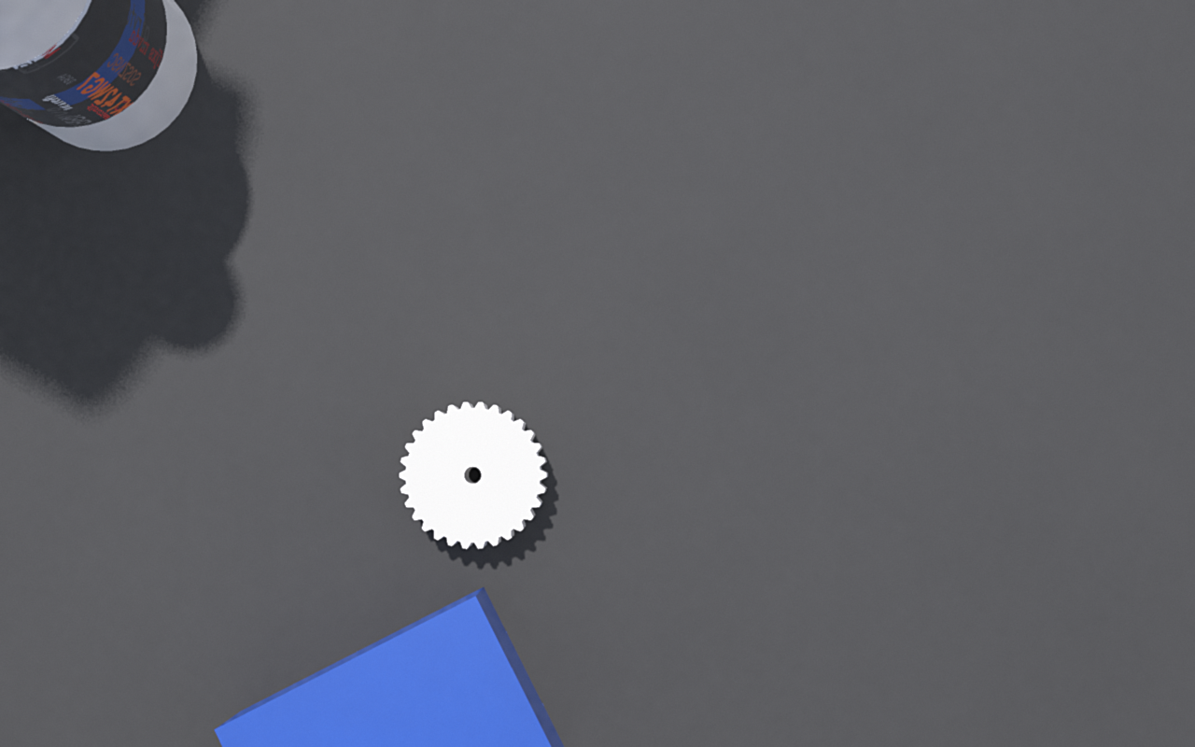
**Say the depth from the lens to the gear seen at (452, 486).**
approx. 21.3 inches

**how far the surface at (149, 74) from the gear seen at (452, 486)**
approx. 6.2 inches

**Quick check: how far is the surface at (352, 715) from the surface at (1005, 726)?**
approx. 8.3 inches

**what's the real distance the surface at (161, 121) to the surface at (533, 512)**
approx. 6.9 inches

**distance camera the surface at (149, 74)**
approx. 20.5 inches

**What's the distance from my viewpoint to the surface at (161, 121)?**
approx. 22.0 inches

